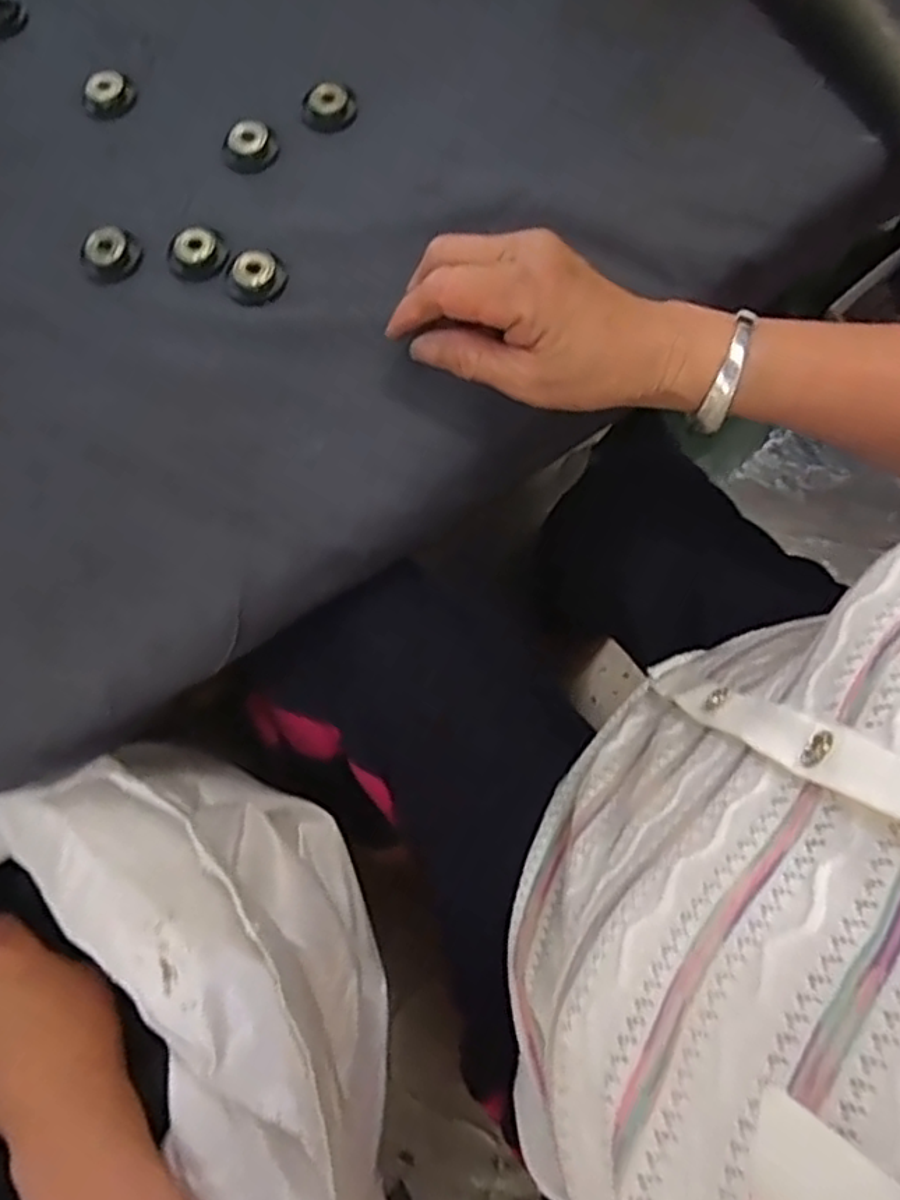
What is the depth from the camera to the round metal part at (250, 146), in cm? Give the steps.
Opposite edges: (222, 150), (279, 150)
True size across the view: about 3.3 cm
Size in pixels = 279 - 222 = 57 px
Focal length: about 810 px
Distance = focal length * true size / size in pixels = 810 * 3.3 / 57 = 46.9 cm
